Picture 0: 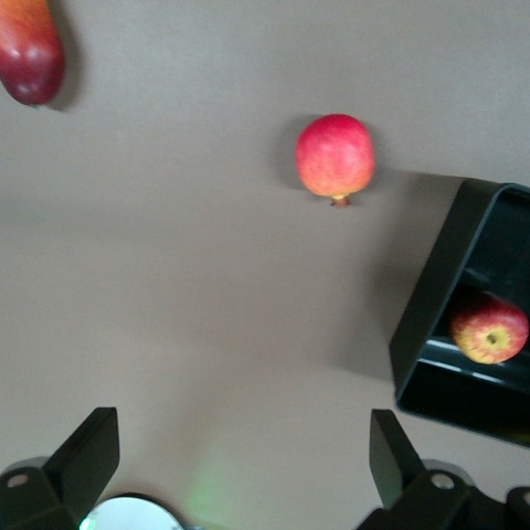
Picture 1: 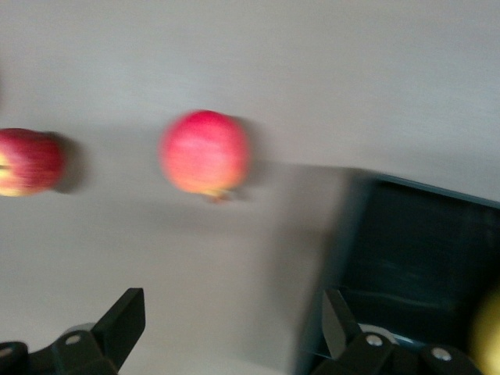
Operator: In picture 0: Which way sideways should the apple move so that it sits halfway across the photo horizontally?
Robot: left
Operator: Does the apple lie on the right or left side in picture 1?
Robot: left
